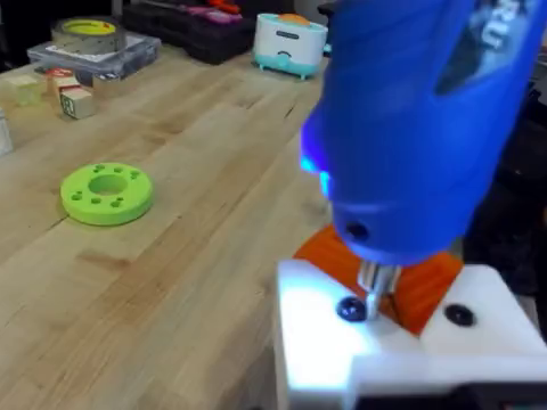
Operator: Distance from camera: which is greater, the point at x=488, y=109 or the point at x=276, y=228?
Robot: the point at x=276, y=228
Operator: Which has the larger depth value, the point at x=38, y=145 or the point at x=238, y=78?
Robot: the point at x=238, y=78
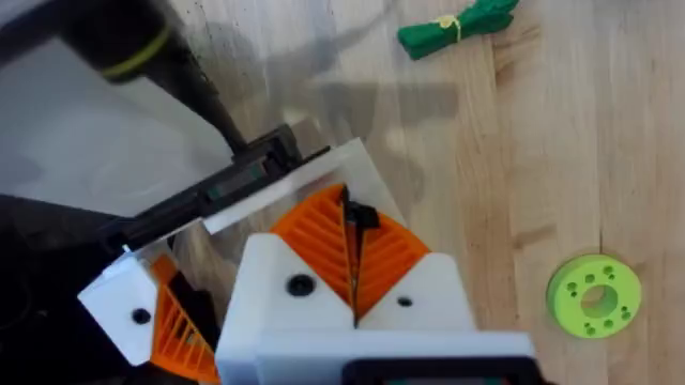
Operator: Distance from camera: which is greater, the point at x=294, y=303 or the point at x=620, y=144?
Robot: the point at x=620, y=144
Operator: Which has the larger depth value, the point at x=454, y=85 or the point at x=250, y=290?
Robot: the point at x=454, y=85
